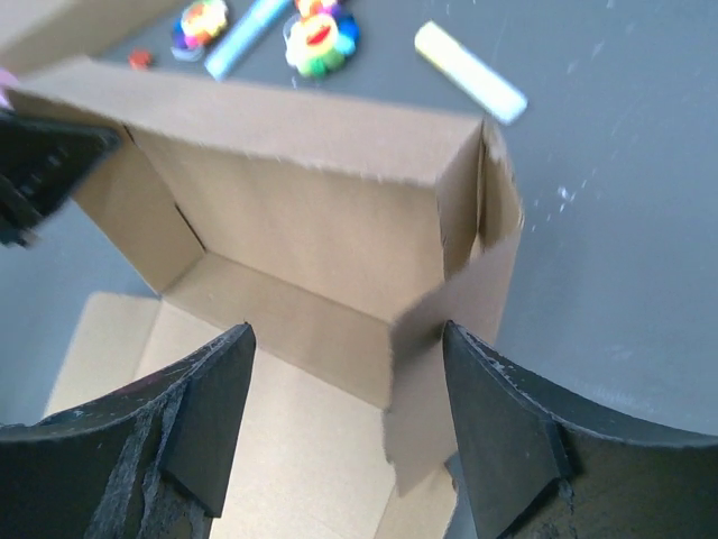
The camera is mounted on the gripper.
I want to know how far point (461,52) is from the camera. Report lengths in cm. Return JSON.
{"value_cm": 35.8}
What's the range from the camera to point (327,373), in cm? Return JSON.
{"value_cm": 34.3}
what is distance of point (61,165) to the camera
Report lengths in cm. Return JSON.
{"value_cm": 27.6}
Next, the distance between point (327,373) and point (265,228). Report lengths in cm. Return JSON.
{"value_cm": 12.1}
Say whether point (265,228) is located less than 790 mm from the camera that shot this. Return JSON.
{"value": true}
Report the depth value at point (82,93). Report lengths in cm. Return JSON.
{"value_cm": 23.9}
